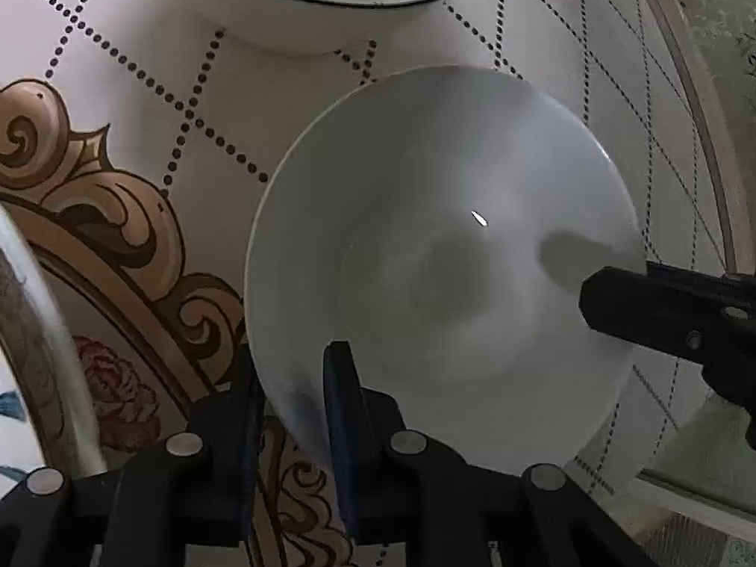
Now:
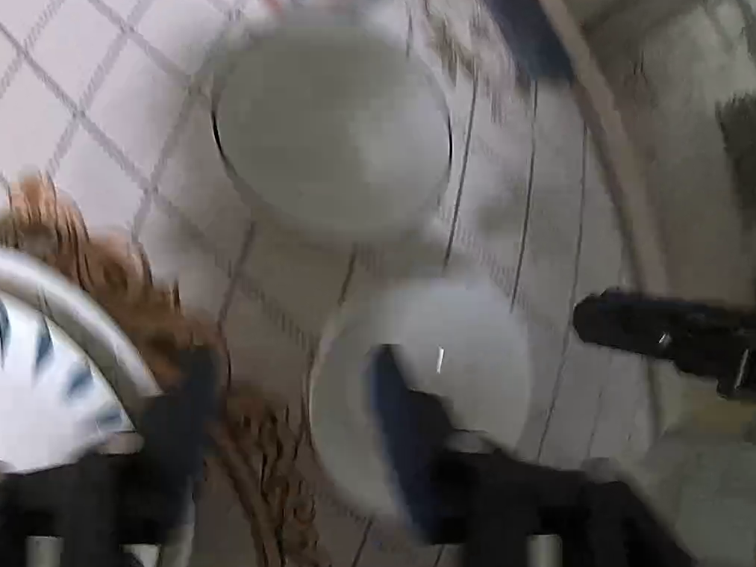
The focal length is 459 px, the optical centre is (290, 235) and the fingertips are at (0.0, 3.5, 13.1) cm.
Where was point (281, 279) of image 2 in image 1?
[252, 113]
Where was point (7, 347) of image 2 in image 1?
out of view
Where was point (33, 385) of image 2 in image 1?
out of view
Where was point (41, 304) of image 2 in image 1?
out of view
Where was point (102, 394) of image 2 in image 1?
out of view
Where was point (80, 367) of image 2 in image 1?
out of view
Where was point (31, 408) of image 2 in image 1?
out of view
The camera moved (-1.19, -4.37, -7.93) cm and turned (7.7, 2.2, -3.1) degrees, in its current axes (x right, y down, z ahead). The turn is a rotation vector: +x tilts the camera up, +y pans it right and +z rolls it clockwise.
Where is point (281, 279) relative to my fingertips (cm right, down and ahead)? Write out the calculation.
In image 1: (252, 113)
Lens distortion: small
With the camera's turn undone = (252, 113) rotated by (-7.7, -2.2, 3.1) degrees = (240, 175)
Disparity in y = 175 - 279 = -104 px
Pixels from centre = 175 - 235 = -60 px
Depth = (focal length * move down - pixels from centre * move ahead) / disparity = (459 * (-4.37) - (-60) * (-7.93)) / (-104) = (-2005.83 - 475.8) / (-104) = -2481.63 / (-104) = 23.9 cm
Right of the camera = (x - centre x) * depth / focal length = (281 - 290) * 23.9 / 459 = -0.5 cm
Down from the camera = (y - centre y) * depth / focal length = (279 - 235) * 23.9 / 459 = 2.3 cm
From the fingertips = (right, down, depth) - fingertips = (-0.5, 2.3, 23.9) - (0.0, 3.5, 13.1) = (-0.5, -1.2, 10.8) cm
Would closing now pinch that exact spot? no
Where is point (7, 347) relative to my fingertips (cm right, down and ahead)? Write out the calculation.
In image 1: out of view, so can't triangulate
Depth: about 17.9 cm
Right of the camera: about -13.2 cm
Down from the camera: about 5.2 cm
From the fingertips = (right, down, depth) - fingertips = (-13.2, 5.2, 17.9) - (0.0, 3.5, 13.1) = (-13.2, 1.7, 4.8) cm
Would closing now pinch that exact spot? no
